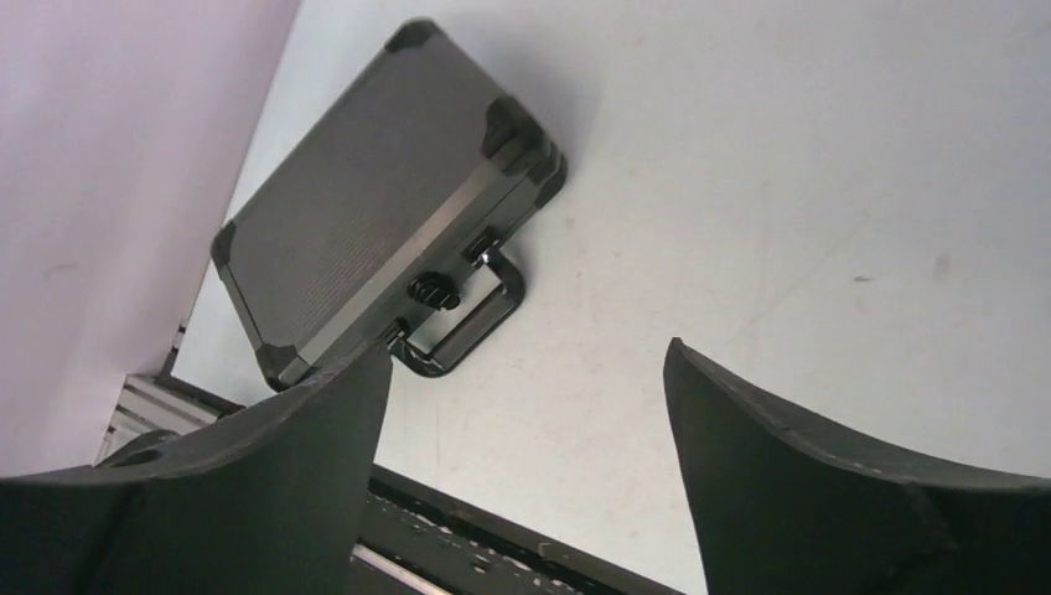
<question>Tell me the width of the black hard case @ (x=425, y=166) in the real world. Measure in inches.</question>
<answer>12.9 in</answer>
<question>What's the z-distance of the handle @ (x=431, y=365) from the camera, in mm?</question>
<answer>497 mm</answer>
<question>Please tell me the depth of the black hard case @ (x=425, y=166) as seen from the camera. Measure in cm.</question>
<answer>45.9 cm</answer>
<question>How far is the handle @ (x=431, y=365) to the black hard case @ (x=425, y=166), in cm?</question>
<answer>17.9 cm</answer>
